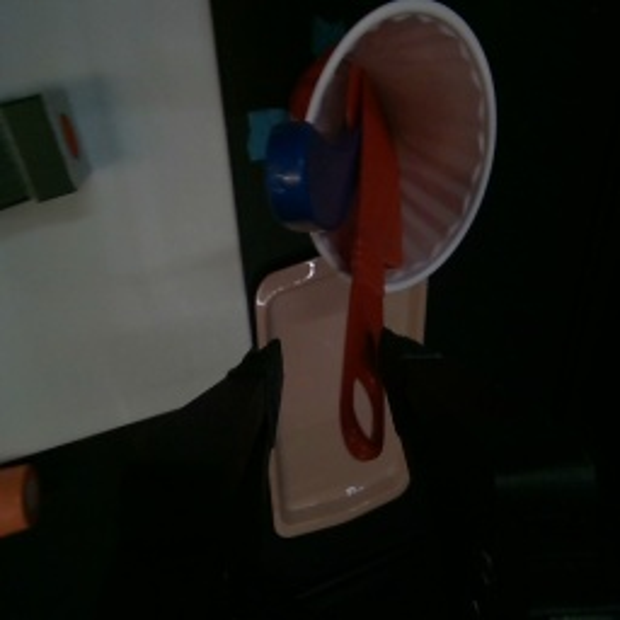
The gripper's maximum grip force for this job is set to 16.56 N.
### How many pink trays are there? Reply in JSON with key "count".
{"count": 1}

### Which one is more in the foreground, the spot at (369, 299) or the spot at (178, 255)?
the spot at (369, 299)

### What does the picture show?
In a dim scene, dark gripper fingers are near a pink tray, with a red long-handled utensil, a blue round object and a white-rimmed container above, and a green box on a white surface to the left.

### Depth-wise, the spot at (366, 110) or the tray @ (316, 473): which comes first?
the spot at (366, 110)

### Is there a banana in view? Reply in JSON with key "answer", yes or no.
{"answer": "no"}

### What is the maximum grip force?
The maximum grip force is 16.56 N.

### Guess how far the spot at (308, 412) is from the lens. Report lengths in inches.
about 13.0 in

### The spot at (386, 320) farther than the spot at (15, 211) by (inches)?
about 4.1 in

